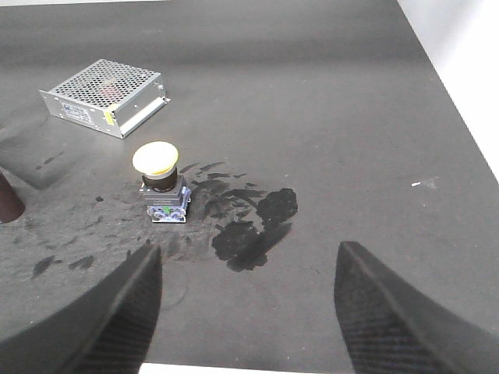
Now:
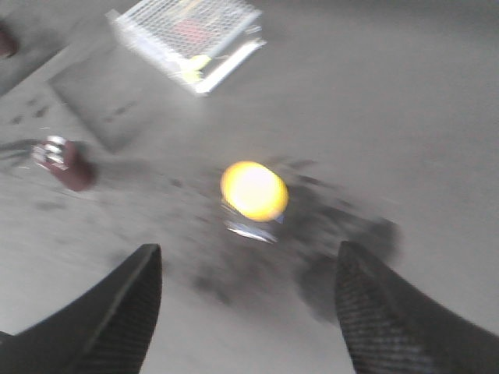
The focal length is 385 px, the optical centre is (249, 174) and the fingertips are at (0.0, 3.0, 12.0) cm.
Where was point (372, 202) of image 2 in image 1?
[272, 180]
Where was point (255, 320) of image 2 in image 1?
[178, 283]
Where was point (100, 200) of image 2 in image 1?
[26, 225]
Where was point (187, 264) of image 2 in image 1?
[112, 255]
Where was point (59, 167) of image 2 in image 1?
out of view
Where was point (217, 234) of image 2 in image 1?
[138, 227]
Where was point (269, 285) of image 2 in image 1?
[189, 254]
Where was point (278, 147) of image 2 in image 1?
[189, 159]
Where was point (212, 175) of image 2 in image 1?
[132, 187]
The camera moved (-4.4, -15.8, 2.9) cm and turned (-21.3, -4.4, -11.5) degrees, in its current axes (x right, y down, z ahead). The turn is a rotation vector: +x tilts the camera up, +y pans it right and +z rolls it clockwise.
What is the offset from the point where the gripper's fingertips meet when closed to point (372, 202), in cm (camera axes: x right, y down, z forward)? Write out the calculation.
Same point in image 1: (272, 180)
Lens distortion: small
Without the rotation = (272, 180) rotated by (21.3, 4.4, 11.5) degrees = (318, 39)
Parallax in y = 39 - 202 = -163 px
Pixels from centre = 39 - 174 = -135 px
Depth = (focal length × move down - pixels from centre × move ahead) / parallax = (385 × (-15.8) - (-135) × 2.9) / (-163) = (-6083 - (-391.5)) / (-163) = -5691.5 / (-163) = 34.9 cm
Right of the camera = (x - centre x) × depth / focal length = (372 - 249) × 34.9 / 385 = 11.1 cm
Down from the camera = (y - centre y) × depth / focal length = (202 - 174) × 34.9 / 385 = 2.5 cm
From the fingertips = (right, down, depth) - fingertips = (11.1, 2.5, 34.9) - (0.0, 3.0, 12.0) = (11.1, -0.5, 22.9) cm
Between the fingers? no
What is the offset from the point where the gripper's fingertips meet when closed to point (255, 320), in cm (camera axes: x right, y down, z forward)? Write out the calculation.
Same point in image 1: (178, 283)
Lens distortion: small
Without the rotation = (178, 283) rotated by (21.3, 4.4, 11.5) degrees = (205, 125)
Parallax in y = 125 - 320 = -195 px
Pixels from centre = 125 - 174 = -49 px
Depth = (focal length × move down - pixels from centre × move ahead) / parallax = (385 × (-15.8) - (-49) × 2.9) / (-195) = (-6083 - (-142.1)) / (-195) = -5940.9 / (-195) = 30.5 cm
Right of the camera = (x - centre x) × depth / focal length = (255 - 249) × 30.5 / 385 = 0.5 cm
Down from the camera = (y - centre y) × depth / focal length = (320 - 174) × 30.5 / 385 = 11.6 cm
From the fingertips = (right, down, depth) - fingertips = (0.5, 11.6, 30.5) - (0.0, 3.0, 12.0) = (0.5, 8.6, 18.5) cm
Between the fingers? no
